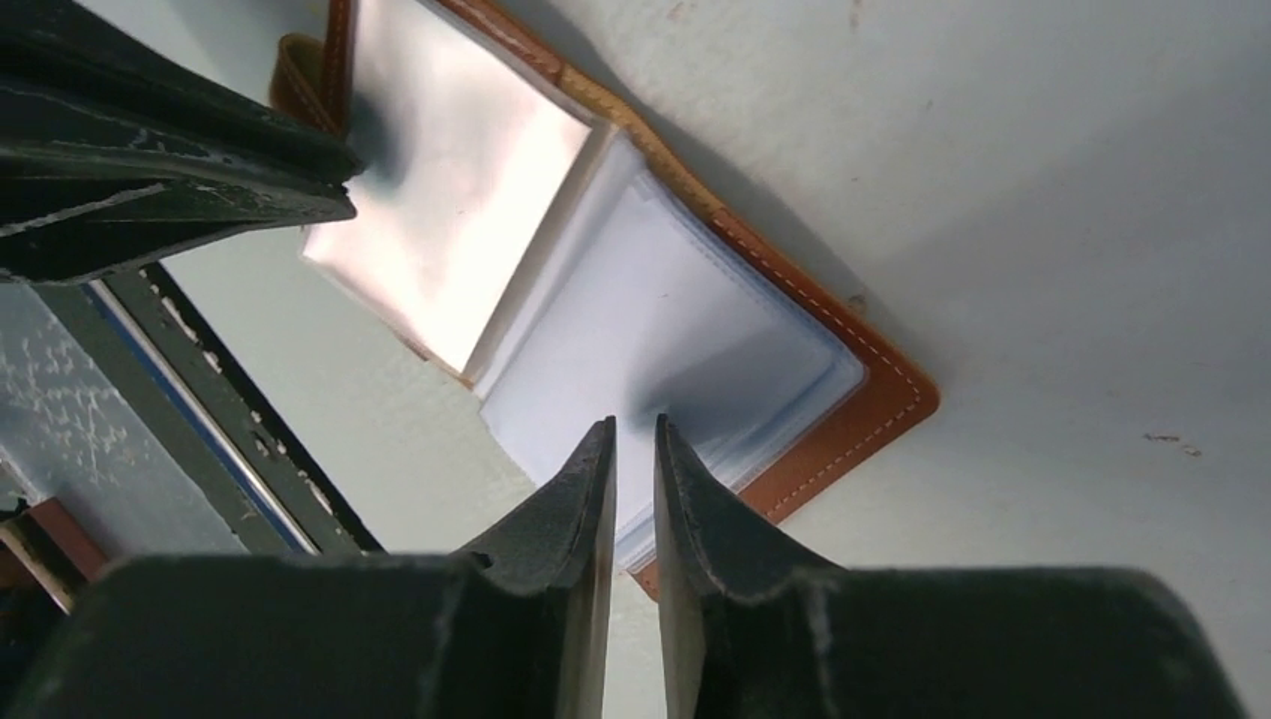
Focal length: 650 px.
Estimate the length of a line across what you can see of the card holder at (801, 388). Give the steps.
True size ≈ 17.4 cm
Opposite edges: (297, 36), (808, 498)
Size in the image = √((808 - 297)² + (498 - 36)²) = 689 px
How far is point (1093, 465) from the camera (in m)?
0.120
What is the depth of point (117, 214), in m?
0.155
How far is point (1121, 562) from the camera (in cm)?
12.6
